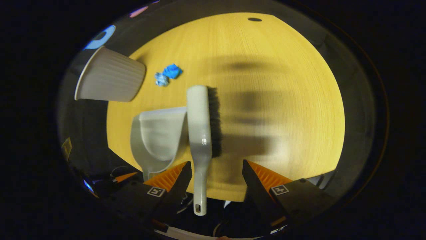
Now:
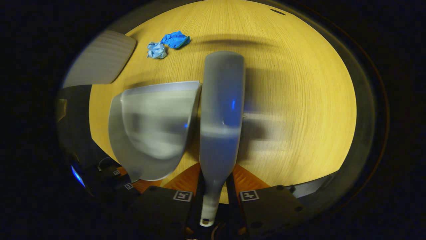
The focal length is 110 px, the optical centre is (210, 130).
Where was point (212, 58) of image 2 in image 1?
[188, 90]
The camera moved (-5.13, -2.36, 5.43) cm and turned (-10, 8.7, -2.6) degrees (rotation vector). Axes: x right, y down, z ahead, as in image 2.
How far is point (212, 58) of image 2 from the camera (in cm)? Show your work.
In image 1: (188, 90)
Lens distortion: too large to triangulate
Depth by eye: about 7.4 cm
